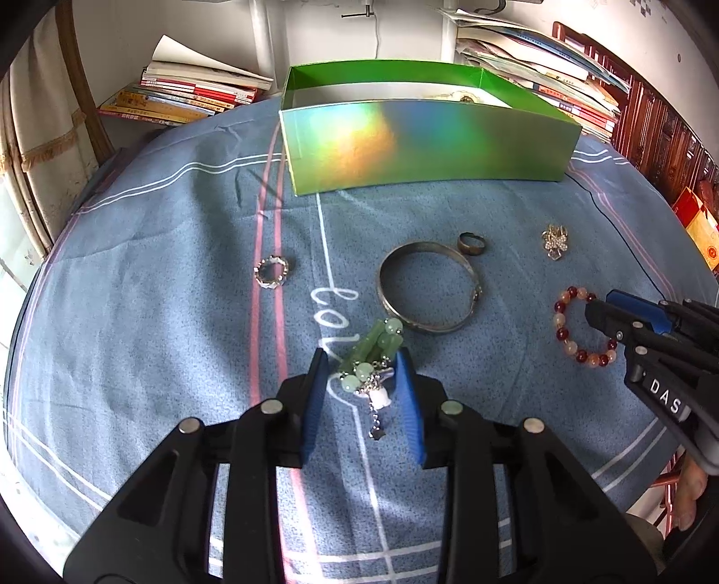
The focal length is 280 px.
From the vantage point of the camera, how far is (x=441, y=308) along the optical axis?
147 millimetres

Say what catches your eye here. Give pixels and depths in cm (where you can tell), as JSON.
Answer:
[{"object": "silver bangle", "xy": [427, 288]}, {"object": "sparkly ring", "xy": [272, 271]}, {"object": "dark ring", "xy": [472, 245]}, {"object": "blue tablecloth", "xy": [135, 315], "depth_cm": 14.6}]

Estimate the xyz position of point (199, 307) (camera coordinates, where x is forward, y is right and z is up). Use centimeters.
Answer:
(14.7, -9.7, -1.3)

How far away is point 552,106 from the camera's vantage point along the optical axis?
0.194 m

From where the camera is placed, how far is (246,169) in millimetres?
238

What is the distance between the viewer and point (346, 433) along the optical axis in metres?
0.110

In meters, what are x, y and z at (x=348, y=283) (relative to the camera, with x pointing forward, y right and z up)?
(0.158, -0.006, 0.001)

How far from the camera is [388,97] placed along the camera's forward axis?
30.9 cm

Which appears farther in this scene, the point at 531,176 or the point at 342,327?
the point at 531,176

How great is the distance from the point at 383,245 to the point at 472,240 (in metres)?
0.063

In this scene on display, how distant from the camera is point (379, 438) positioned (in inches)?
4.28

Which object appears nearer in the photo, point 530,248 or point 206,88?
point 530,248

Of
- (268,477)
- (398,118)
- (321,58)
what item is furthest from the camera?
(321,58)

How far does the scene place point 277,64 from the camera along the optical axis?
406 mm

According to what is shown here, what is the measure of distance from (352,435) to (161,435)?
0.103 m

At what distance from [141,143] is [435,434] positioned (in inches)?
23.57

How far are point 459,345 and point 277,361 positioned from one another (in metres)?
0.092

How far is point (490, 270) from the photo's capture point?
16.1 centimetres
